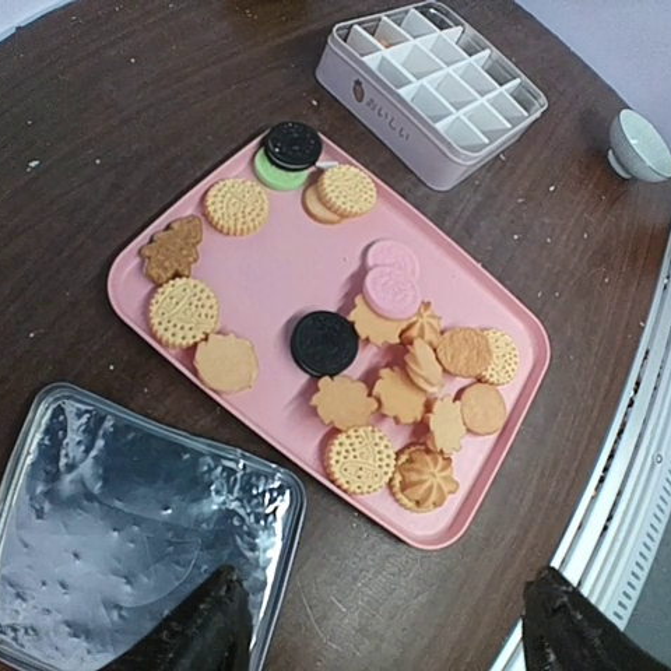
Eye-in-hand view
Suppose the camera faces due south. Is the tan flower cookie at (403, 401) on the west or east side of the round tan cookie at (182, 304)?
west
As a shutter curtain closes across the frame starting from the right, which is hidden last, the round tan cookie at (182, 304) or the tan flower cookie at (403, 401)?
the round tan cookie
